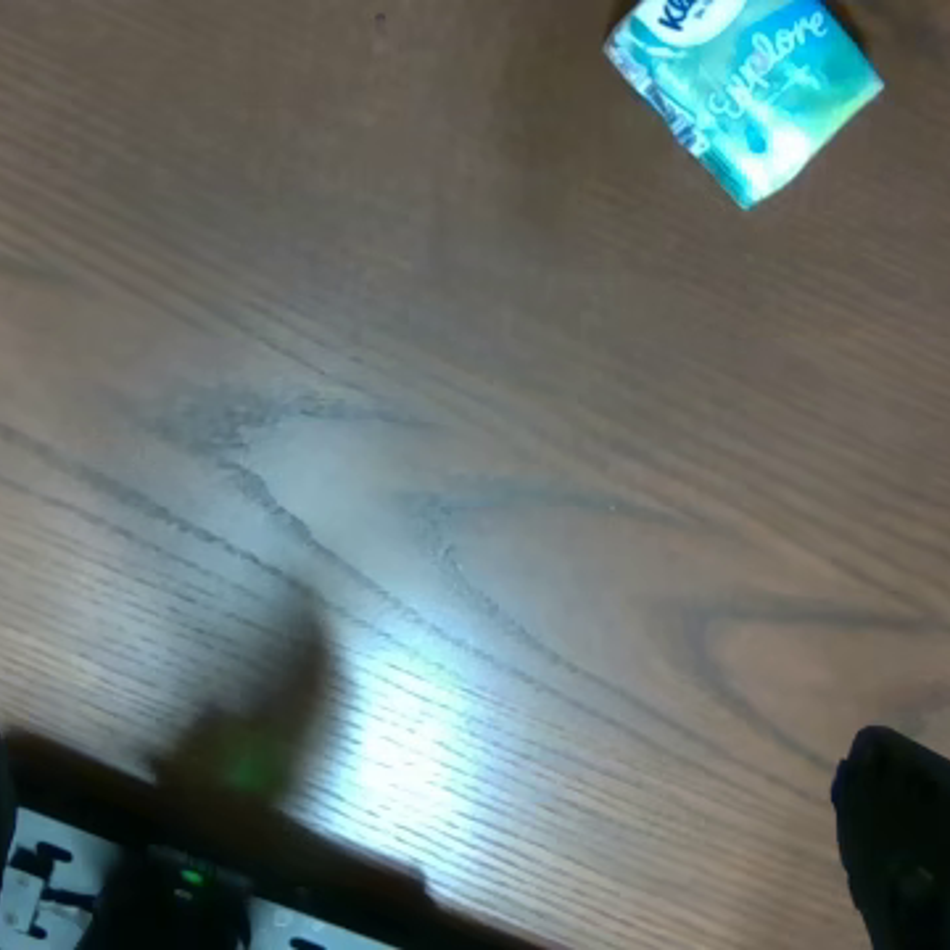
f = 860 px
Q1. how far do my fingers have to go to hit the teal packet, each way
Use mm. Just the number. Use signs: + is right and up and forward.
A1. [107, 68, 226]

